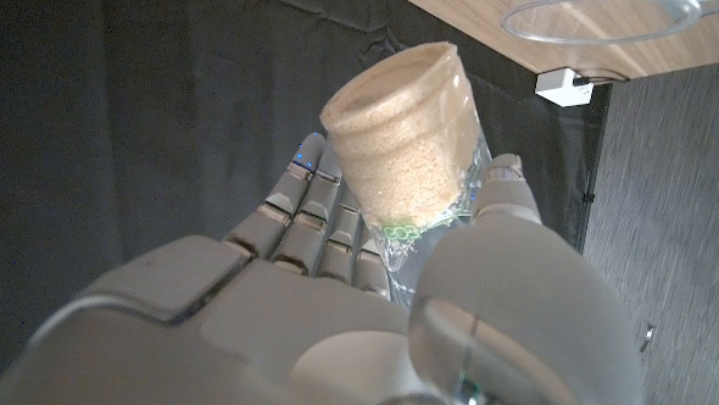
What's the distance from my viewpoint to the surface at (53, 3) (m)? 0.335 m or so.
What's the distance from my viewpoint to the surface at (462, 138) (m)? 0.099 m or so.
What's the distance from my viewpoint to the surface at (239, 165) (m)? 0.434 m or so.
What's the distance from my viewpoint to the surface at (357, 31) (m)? 0.484 m or so.
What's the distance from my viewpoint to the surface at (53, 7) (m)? 0.335 m or so.
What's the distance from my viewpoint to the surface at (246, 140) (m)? 0.434 m or so.
